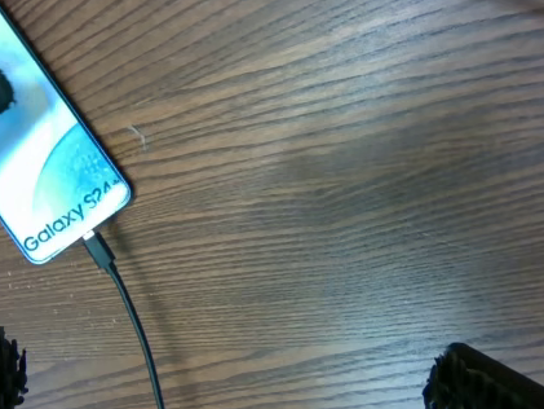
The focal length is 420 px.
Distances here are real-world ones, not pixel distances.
### how far pixel <109, 157> from pixel <355, 224>
approximately 0.154 m

### how far pixel <314, 126> from pixel <26, 232>
approximately 0.196 m

### how far pixel <505, 74> from pixel <251, 293>
approximately 0.169 m

### Does pixel <26, 232> fall at a range of less than 0.1 m from the camera? (yes/no)
no

### Check which of pixel <29, 243> and pixel <505, 74> is farther from the camera.
pixel <29, 243>

### Could you estimate how far pixel <109, 157> is from the camera?
approximately 0.255 m

